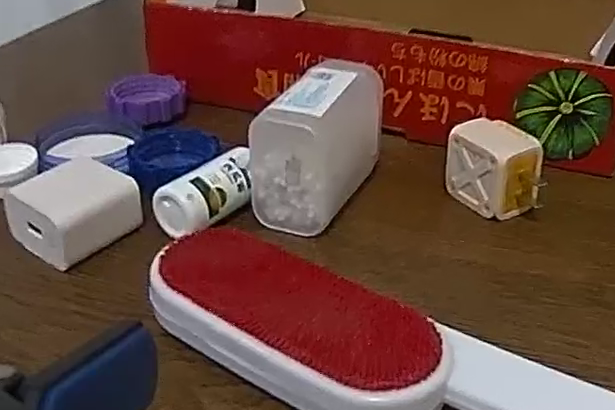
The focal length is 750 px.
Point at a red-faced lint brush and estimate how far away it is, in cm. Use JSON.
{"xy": [299, 327], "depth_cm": 25.8}
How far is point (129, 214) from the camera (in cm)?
34.4
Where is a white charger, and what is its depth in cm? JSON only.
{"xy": [72, 209], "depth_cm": 31.5}
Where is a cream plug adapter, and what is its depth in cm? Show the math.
Location: (494, 169)
Edge pixels: (485, 217), (500, 121)
Apparent span = sqrt((500 - 485)**2 + (217 - 121)**2) = 97 px
Real span ~ 5.1 cm
Distance = focal length * real span / apparent span = 750 * 5.1 / 97 = 39.4 cm
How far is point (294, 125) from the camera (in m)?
0.34
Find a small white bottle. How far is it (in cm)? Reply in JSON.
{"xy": [201, 192], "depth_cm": 34.6}
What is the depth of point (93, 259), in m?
0.33
